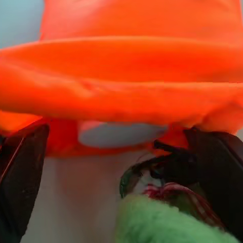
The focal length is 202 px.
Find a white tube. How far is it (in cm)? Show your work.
Position in the image: (116, 134)
Edges: (78, 135), (160, 135)
Size in the image = 160 - 78 = 82 px
Actual size ≈ 3.8 cm
Distance from the camera = focal length · actual size / size in the image = 202 · 3.8 / 82 = 9.4 cm
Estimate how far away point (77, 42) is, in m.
0.077
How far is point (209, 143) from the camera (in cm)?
7.4
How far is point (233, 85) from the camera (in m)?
0.069
